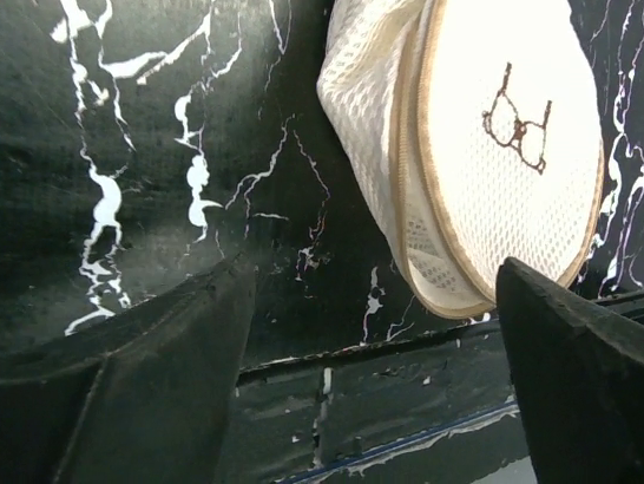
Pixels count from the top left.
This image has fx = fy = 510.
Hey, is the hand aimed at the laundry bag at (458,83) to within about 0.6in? no
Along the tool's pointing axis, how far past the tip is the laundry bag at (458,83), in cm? 8.9cm
